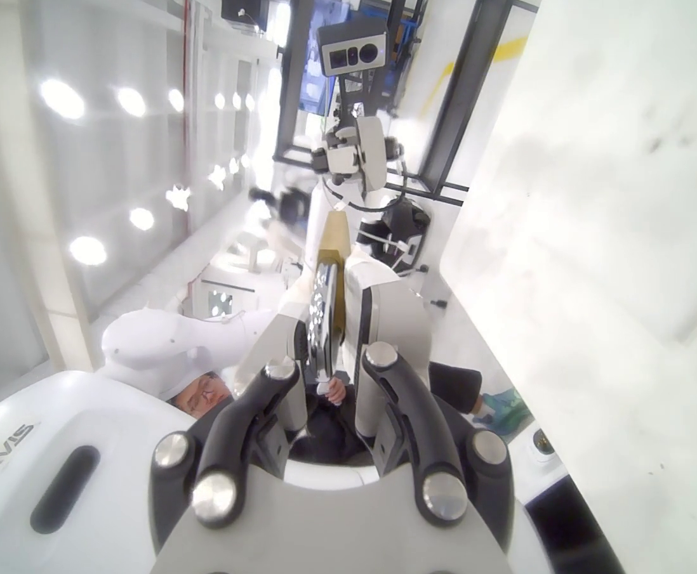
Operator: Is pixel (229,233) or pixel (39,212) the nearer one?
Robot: pixel (39,212)
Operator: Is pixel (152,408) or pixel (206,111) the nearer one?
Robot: pixel (152,408)
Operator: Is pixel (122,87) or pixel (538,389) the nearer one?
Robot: pixel (538,389)
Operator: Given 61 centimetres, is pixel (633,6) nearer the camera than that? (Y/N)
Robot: Y
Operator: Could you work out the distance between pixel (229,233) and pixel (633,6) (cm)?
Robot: ~574 centimetres
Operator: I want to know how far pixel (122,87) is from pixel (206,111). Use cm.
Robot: ~133 centimetres
